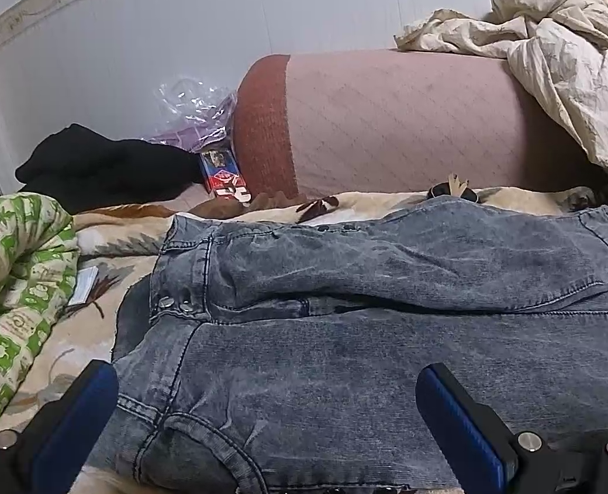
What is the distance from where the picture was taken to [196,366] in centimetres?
24.9

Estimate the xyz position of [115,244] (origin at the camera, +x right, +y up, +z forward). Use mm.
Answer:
(-248, 5, 428)

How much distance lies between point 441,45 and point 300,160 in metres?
0.415

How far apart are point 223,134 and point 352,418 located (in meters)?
0.493

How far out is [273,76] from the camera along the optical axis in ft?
1.845

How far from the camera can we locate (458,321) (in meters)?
0.291

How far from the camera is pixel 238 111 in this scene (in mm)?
564

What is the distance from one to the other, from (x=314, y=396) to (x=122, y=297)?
254 millimetres

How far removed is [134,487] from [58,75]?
38.80 inches

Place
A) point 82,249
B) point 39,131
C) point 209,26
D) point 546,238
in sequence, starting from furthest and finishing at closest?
point 39,131 → point 209,26 → point 82,249 → point 546,238

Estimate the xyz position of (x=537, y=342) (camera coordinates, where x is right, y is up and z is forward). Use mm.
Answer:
(211, -82, 262)

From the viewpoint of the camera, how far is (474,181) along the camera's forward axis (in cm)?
51.6

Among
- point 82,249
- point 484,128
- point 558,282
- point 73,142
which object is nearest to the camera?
point 558,282

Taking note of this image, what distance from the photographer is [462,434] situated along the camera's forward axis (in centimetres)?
7.8

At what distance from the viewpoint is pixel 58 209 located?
0.361 m

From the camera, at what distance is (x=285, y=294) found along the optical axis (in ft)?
1.061

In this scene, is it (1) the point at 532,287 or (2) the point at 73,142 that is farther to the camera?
(2) the point at 73,142

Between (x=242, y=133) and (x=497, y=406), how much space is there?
51.2cm

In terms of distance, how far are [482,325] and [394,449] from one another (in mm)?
140

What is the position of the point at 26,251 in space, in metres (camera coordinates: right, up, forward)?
(-0.318, -0.003, 0.322)

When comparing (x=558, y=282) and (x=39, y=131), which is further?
(x=39, y=131)

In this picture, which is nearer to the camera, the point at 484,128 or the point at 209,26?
the point at 484,128

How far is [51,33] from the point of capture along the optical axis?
643 millimetres
